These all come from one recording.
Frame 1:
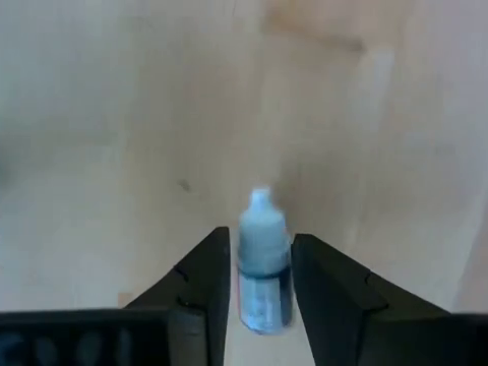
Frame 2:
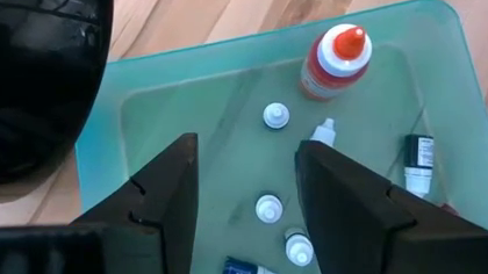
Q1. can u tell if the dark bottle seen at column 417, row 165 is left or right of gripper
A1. right

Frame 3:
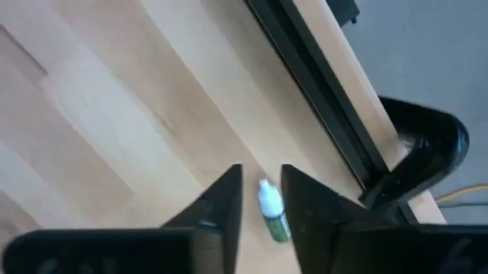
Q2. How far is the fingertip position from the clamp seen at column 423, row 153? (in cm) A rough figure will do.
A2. approximately 12 centimeters

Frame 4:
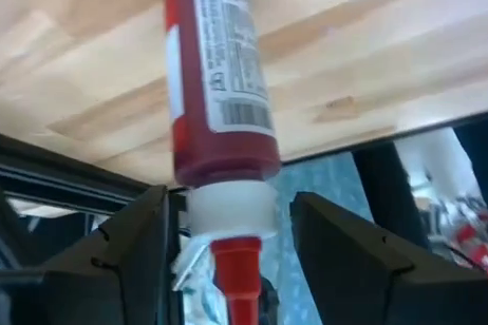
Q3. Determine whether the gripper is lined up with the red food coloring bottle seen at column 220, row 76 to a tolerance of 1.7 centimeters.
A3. nope

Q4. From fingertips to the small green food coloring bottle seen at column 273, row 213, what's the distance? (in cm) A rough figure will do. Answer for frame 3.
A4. approximately 9 centimeters

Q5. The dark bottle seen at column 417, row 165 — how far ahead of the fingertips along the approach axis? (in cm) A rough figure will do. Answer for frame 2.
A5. approximately 13 centimeters

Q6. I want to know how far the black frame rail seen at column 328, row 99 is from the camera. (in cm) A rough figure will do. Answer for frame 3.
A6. approximately 16 centimeters

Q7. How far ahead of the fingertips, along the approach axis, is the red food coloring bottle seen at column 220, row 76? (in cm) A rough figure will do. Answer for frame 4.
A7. approximately 1 centimeter

